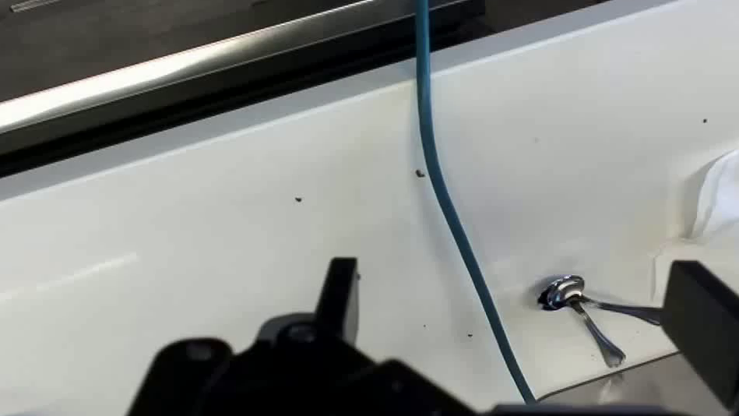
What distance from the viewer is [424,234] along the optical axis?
0.444 metres

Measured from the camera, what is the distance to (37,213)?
0.367 metres

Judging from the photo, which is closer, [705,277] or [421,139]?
[705,277]

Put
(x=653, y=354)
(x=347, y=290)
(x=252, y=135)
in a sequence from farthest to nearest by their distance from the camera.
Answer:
(x=653, y=354), (x=252, y=135), (x=347, y=290)

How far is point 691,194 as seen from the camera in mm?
479

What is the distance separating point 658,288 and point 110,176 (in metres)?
0.474

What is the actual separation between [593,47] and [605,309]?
24.6 centimetres

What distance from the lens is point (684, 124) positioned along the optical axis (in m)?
0.440

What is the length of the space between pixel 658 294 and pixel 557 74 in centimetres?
26.6

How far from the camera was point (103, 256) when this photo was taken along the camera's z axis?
0.392 metres

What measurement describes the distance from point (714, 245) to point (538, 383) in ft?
0.697

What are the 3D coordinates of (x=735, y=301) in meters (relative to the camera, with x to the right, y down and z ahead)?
(0.084, 0.021, 0.126)

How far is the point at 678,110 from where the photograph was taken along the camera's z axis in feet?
1.418

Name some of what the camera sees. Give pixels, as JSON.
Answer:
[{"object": "blue cable", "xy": [455, 226]}]

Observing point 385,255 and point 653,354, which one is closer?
point 385,255

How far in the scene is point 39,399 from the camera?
1.414 feet

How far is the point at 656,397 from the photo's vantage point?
580mm

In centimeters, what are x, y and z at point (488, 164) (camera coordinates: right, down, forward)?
(8.9, -3.2, 42.2)
